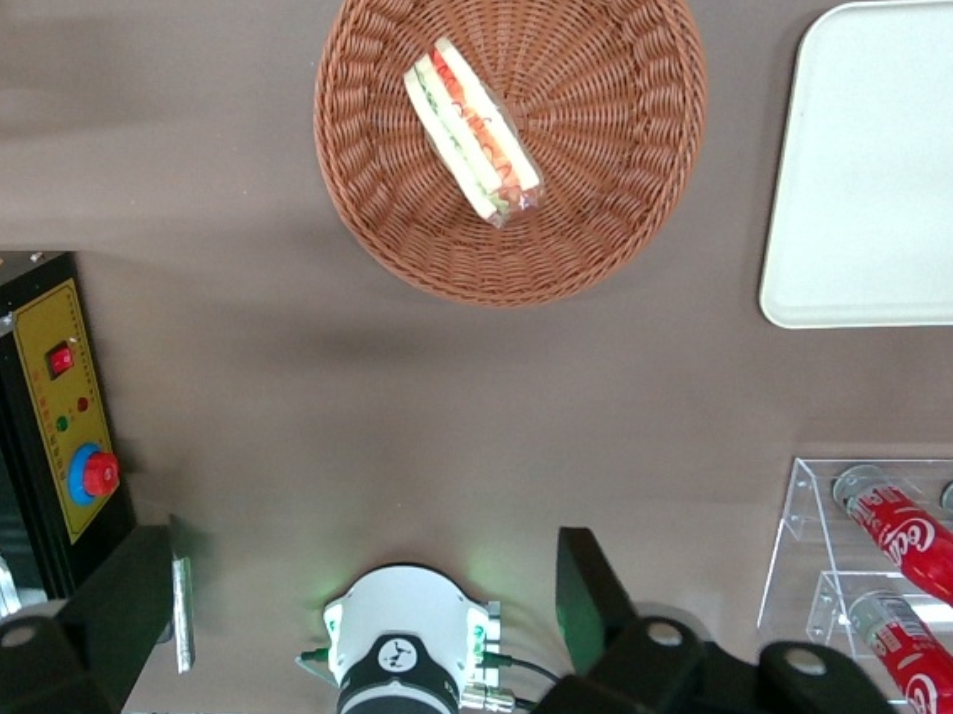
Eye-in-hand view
Not the length, the width: how wide is the sandwich at (468,128)? Tell me briefly.

That'd be about 2.0 inches.

Could you work out the distance between the basket at (600,115) and the sandwich at (468,128)? Tell me briefly.

I'd say 5.1 inches.

